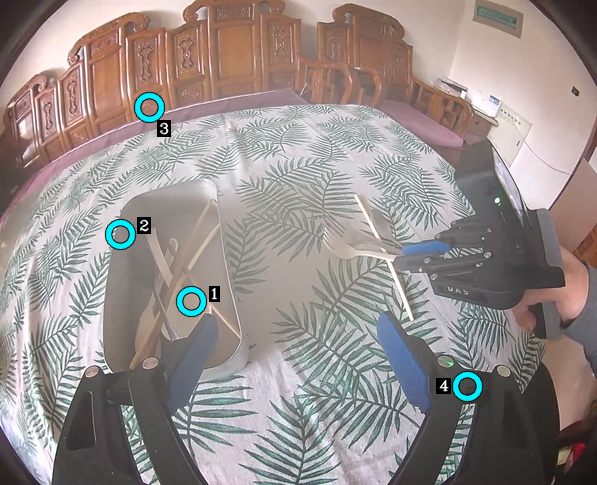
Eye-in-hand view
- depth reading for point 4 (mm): 55
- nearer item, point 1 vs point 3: point 1
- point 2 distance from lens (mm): 195
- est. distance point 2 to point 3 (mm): 1108
